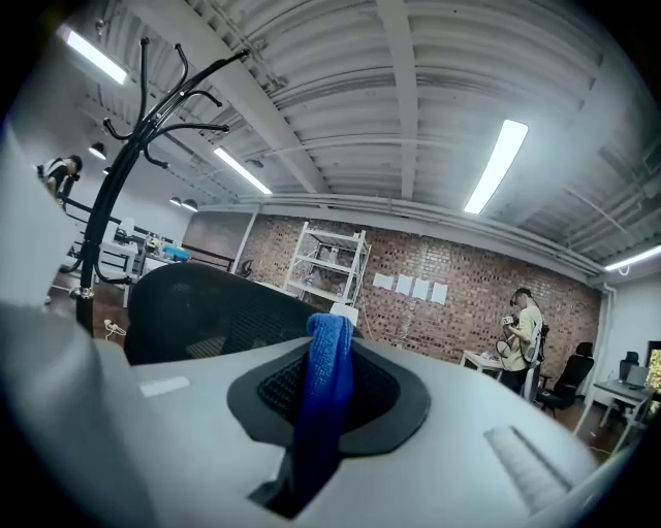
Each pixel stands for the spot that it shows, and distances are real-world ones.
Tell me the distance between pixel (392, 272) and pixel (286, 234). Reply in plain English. Between pixel (392, 272) and pixel (286, 234), the distance is 2.44 m.
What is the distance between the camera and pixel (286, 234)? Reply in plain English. Seen from the camera, pixel (286, 234) lies at a depth of 3.50 m.
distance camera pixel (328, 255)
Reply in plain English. From where the picture was taken, pixel (328, 255) is about 2.97 m away.
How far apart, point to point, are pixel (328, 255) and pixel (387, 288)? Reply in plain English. Pixel (328, 255) and pixel (387, 288) sit about 1.24 m from each other.
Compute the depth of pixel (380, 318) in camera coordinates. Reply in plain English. The camera is separated from pixel (380, 318) by 2.32 m.
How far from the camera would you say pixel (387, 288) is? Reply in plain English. Pixel (387, 288) is at a depth of 2.40 m.
